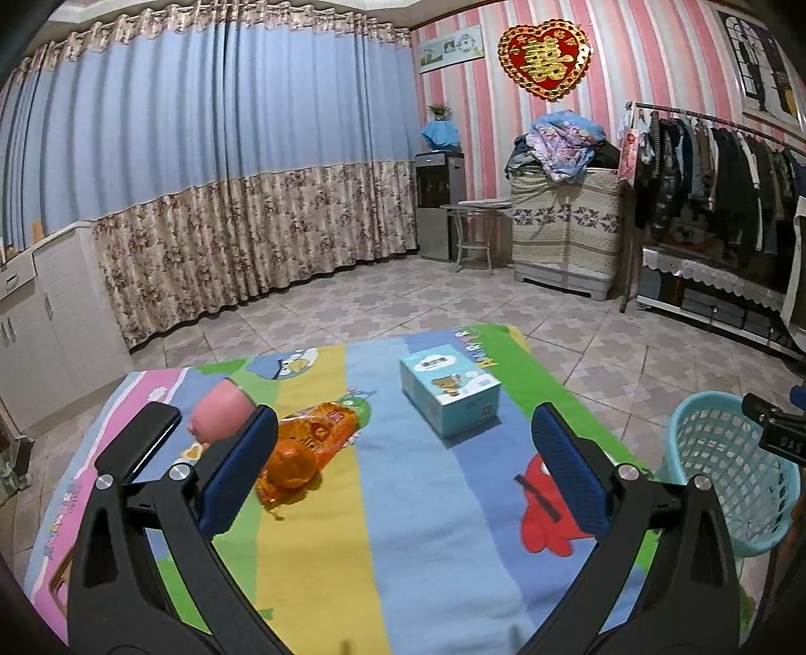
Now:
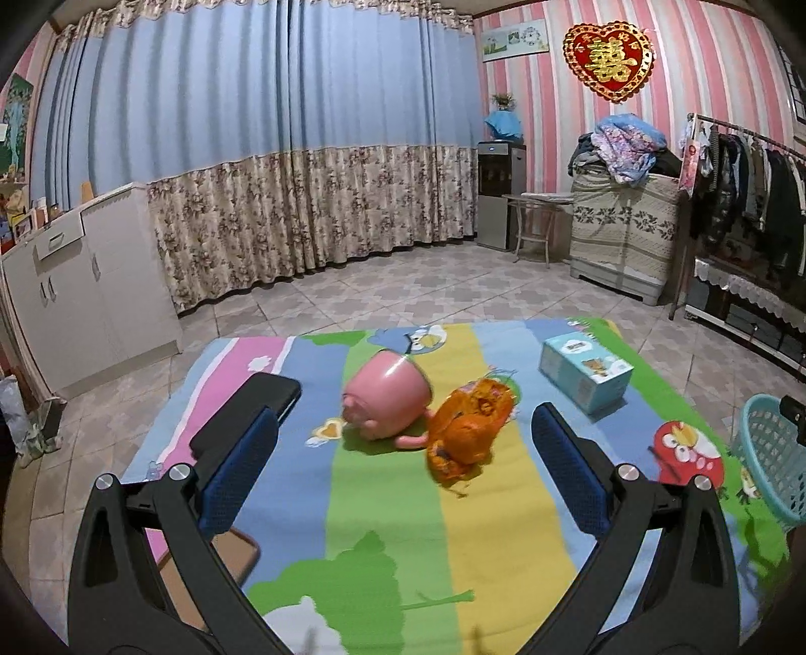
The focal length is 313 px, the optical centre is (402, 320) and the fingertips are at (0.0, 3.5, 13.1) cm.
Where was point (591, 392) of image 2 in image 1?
[439, 414]
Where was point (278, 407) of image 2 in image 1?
[157, 432]
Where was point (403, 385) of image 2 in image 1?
[231, 411]
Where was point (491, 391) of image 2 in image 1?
[329, 415]
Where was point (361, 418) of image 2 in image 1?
[204, 443]
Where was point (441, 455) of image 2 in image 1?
[264, 479]
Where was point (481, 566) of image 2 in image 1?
[284, 588]
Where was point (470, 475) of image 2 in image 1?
[292, 500]
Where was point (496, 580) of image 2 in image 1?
[296, 604]
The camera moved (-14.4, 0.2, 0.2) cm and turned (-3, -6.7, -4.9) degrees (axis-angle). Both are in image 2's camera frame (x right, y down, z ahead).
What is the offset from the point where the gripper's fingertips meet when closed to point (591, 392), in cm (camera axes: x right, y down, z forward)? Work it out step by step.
Match in image 1: (439, 414)
Lens distortion: too large to triangulate
Estimated depth ≈ 29.3 cm
Right of the camera ≈ 20.8 cm
Down from the camera ≈ 7.9 cm
From the fingertips = (right, down, depth) - fingertips = (20.8, 7.9, 29.3) - (0.0, 3.5, 13.1) = (20.8, 4.4, 16.2) cm
Between the fingers? no
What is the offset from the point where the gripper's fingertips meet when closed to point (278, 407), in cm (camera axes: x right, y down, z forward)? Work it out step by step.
Match in image 1: (157, 432)
Lens distortion: too large to triangulate
Estimated depth ≈ 32.5 cm
Right of the camera ≈ -14.1 cm
Down from the camera ≈ 9.8 cm
From the fingertips = (right, down, depth) - fingertips = (-14.1, 9.8, 32.5) - (0.0, 3.5, 13.1) = (-14.1, 6.3, 19.4) cm
Between the fingers? no
